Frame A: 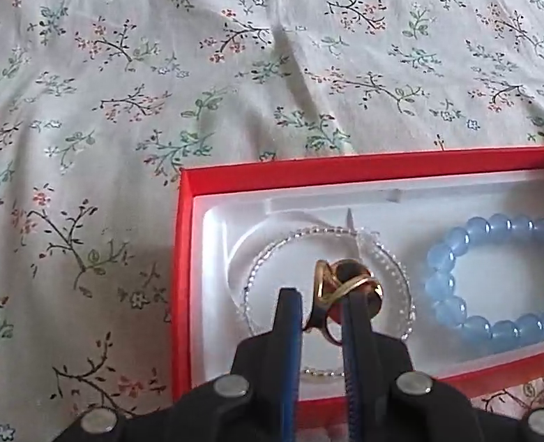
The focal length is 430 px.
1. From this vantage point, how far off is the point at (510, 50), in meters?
About 0.337 m from the camera.
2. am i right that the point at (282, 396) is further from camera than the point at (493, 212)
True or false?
False.
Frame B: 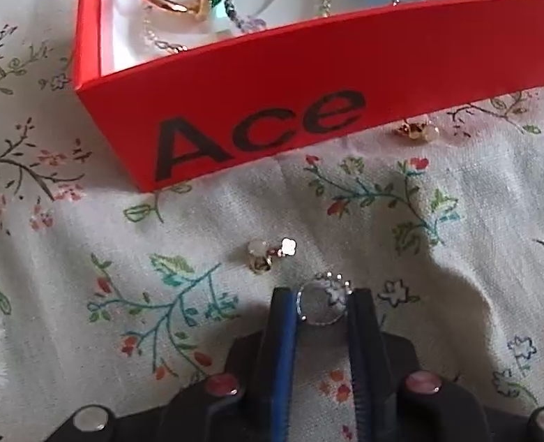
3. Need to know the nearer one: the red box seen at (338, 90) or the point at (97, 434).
I'd say the point at (97, 434).
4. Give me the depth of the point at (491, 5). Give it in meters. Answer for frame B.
Looks like 0.100 m.
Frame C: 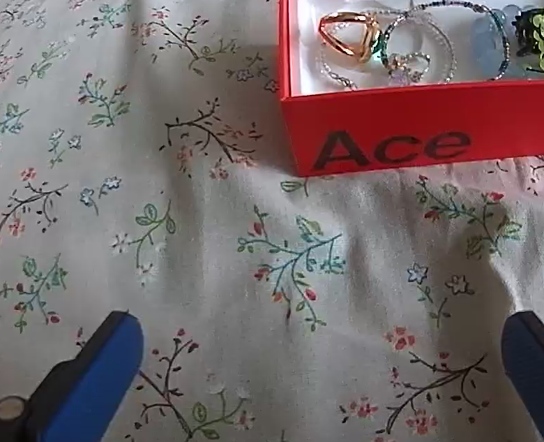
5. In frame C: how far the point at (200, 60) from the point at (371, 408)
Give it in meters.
Just about 0.202 m.
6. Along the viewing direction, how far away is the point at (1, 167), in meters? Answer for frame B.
Depth: 0.137 m.
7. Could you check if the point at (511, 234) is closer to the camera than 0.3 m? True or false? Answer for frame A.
True.
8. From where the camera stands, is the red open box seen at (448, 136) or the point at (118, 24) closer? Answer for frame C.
Looks like the red open box seen at (448, 136).
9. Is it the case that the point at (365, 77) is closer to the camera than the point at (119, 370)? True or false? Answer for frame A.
False.
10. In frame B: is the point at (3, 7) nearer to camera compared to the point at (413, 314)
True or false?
False.
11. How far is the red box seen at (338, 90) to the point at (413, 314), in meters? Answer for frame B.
Roughly 0.071 m in a straight line.
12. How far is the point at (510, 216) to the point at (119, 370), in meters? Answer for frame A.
The distance is about 0.178 m.
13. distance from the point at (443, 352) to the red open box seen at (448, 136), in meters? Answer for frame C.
Straight line: 0.090 m.
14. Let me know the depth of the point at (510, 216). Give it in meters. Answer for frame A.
0.163 m or so.
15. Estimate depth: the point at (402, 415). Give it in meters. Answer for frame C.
That's 0.147 m.
